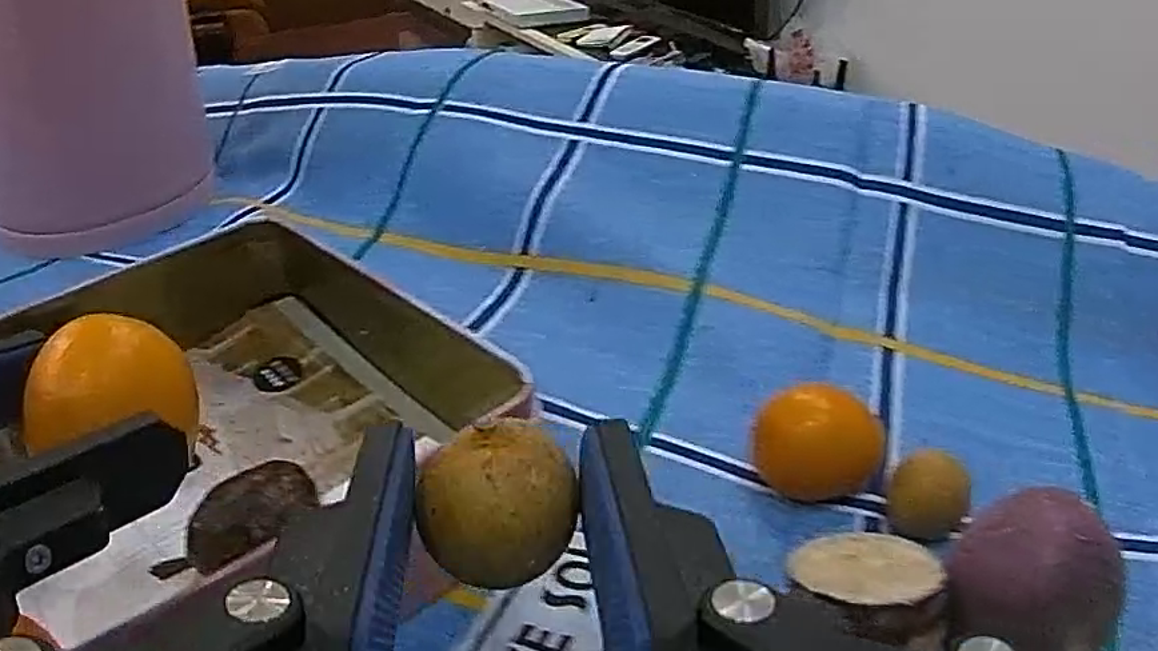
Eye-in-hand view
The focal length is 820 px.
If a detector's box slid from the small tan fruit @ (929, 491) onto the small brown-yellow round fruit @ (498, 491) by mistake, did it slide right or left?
Left
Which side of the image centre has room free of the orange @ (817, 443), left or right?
Left
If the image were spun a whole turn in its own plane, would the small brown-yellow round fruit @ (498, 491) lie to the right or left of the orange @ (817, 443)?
Left
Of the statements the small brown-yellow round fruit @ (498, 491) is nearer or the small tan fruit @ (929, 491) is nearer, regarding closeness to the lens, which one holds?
The small brown-yellow round fruit is nearer
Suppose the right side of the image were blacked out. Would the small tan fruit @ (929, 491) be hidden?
Yes
